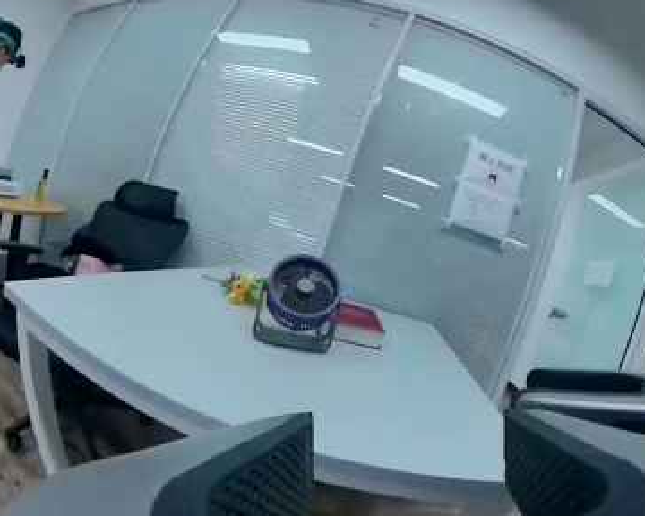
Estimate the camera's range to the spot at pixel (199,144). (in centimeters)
147

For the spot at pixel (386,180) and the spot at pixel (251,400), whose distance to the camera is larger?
spot at pixel (386,180)

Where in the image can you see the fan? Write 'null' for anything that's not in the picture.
(301,303)

